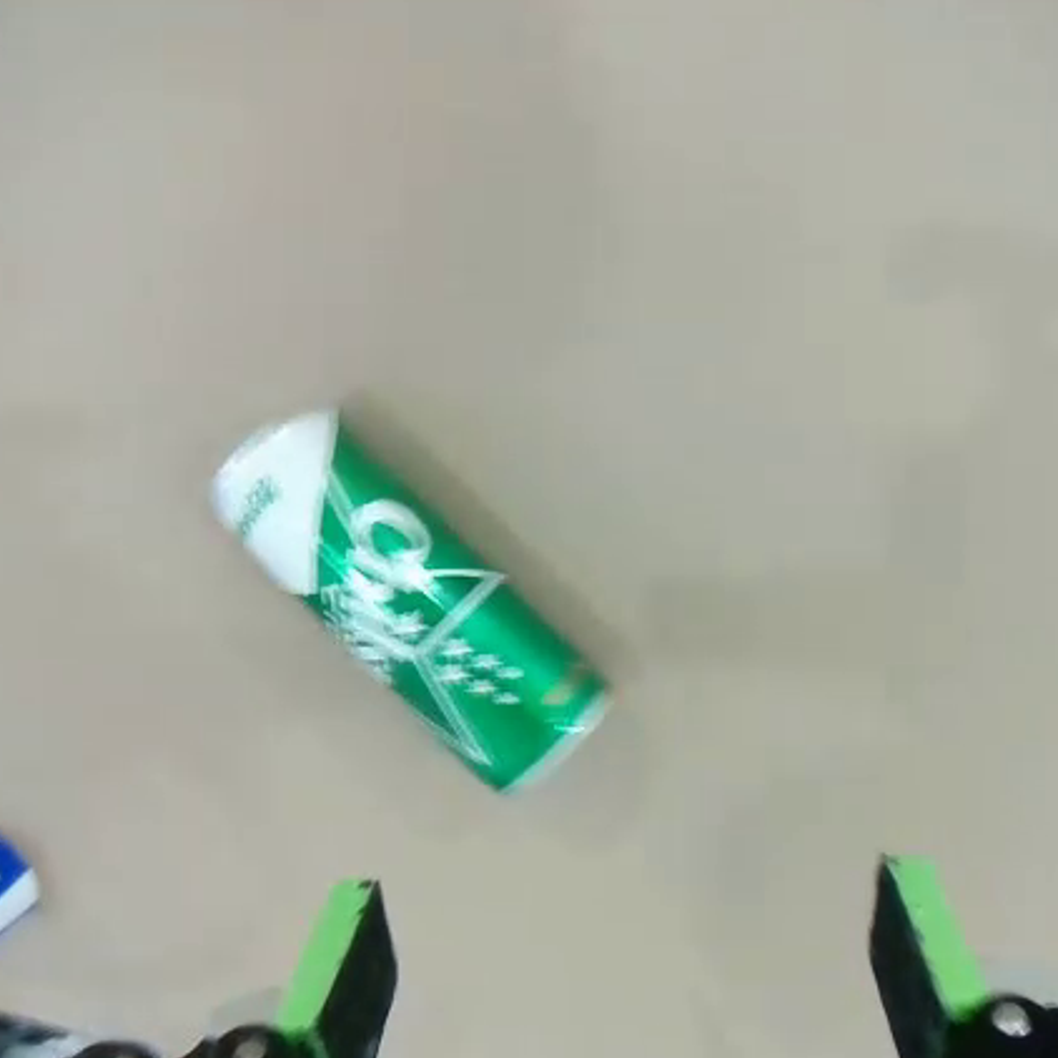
the green can measured width (centimeters) ... 4.5
the green can longest dimension (centimeters) ... 12.6
